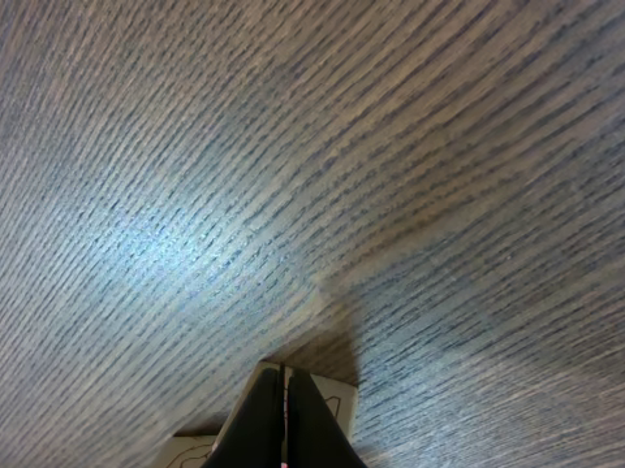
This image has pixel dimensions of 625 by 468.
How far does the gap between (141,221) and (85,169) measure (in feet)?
0.069

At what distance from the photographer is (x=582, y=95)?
0.269 ft

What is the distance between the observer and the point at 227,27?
3.59 inches

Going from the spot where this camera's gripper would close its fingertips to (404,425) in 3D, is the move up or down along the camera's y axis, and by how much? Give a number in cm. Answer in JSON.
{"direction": "down", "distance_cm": 1.9}

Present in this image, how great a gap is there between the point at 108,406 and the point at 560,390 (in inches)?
5.56

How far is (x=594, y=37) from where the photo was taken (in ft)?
0.258

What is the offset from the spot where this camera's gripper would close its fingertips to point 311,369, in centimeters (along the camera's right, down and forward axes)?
(0.6, 0.4, 2.5)

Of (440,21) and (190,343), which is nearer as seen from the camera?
(440,21)

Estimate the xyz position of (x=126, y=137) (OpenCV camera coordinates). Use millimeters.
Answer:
(-48, -25, 106)

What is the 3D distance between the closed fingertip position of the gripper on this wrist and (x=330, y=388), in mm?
27

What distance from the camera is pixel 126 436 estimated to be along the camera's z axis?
0.150 metres

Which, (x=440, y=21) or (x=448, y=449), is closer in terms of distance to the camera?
(x=440, y=21)

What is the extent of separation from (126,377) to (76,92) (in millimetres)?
92

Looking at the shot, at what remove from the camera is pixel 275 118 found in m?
0.096

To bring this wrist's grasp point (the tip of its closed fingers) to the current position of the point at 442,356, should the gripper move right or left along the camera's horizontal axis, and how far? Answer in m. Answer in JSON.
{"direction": "right", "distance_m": 0.039}

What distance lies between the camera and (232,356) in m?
0.125

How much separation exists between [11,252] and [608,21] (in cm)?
16.5

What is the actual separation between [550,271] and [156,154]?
97 mm

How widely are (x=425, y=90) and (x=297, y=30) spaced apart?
0.096 feet

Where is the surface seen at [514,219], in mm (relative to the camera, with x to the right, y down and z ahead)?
(43, -3, 93)

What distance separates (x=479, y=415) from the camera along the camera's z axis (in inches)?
4.44

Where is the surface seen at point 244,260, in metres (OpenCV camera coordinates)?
(-0.018, 0.007, 0.112)

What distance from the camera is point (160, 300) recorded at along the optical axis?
0.123 metres

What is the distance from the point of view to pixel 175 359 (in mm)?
130
